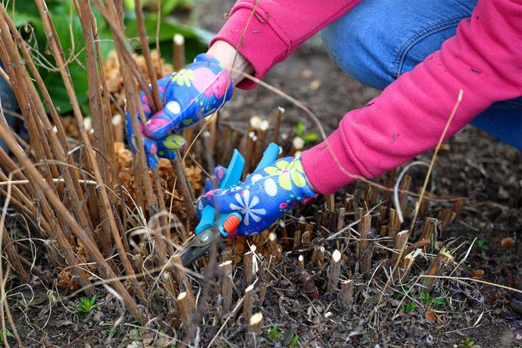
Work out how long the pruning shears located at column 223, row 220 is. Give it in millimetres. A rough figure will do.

around 188 mm

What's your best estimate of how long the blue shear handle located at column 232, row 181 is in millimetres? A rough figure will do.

I'd put the blue shear handle located at column 232, row 181 at 154 mm.

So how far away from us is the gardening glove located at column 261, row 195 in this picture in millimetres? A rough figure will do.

About 1023 mm.

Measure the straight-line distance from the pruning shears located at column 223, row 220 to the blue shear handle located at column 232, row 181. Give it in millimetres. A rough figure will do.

They're about 71 mm apart.

